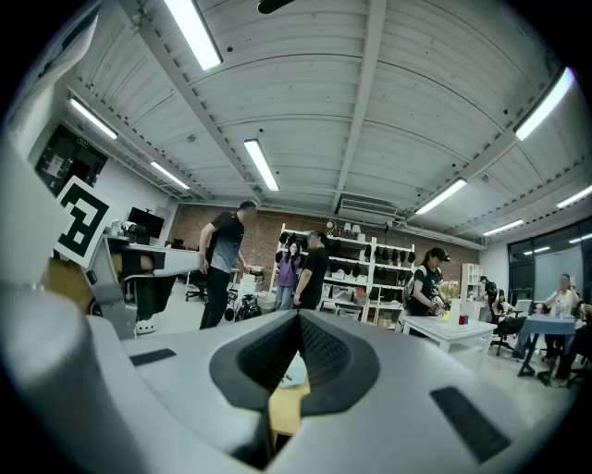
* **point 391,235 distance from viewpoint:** 3333 mm
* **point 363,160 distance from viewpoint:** 1970 mm
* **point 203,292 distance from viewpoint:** 2589 mm
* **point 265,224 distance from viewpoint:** 3874 mm
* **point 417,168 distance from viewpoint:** 1717 mm
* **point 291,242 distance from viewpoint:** 2933 mm
